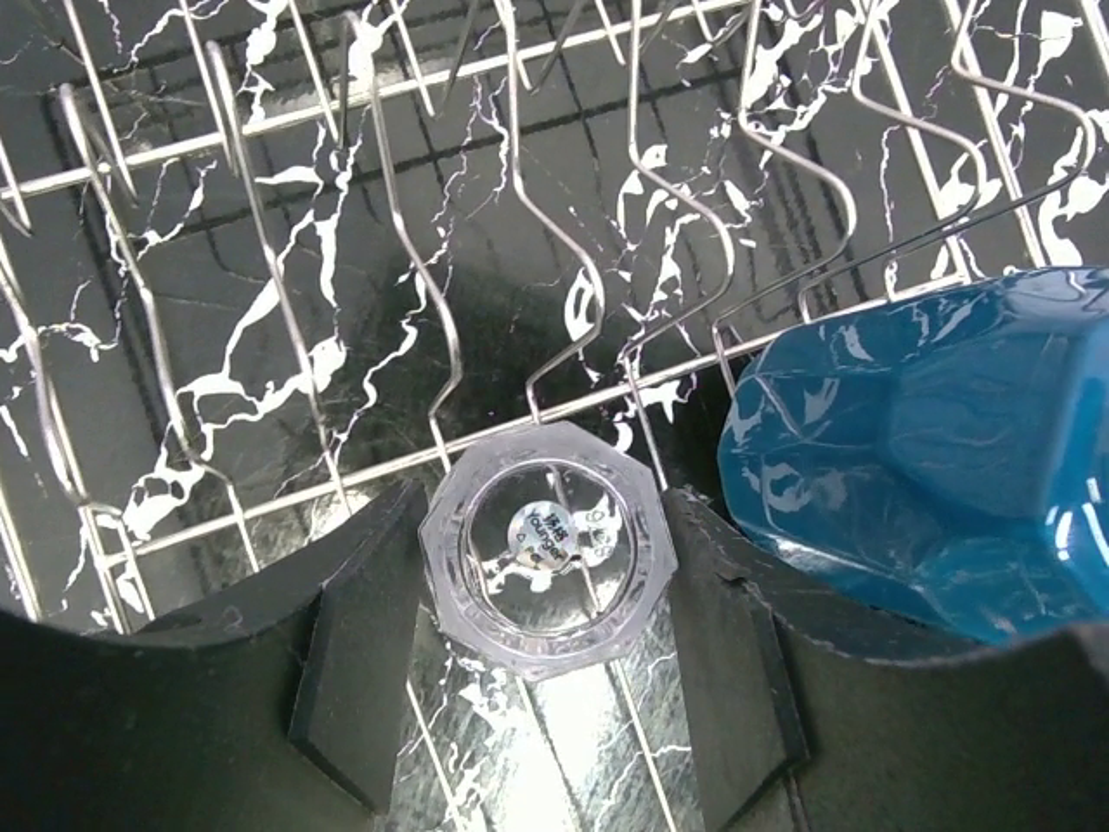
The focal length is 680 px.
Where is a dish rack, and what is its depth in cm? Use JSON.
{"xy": [110, 160], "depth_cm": 22.1}
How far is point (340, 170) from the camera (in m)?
0.228
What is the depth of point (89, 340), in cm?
21.7
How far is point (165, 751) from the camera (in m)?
0.053
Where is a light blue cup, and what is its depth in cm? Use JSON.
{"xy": [914, 451], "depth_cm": 12.4}
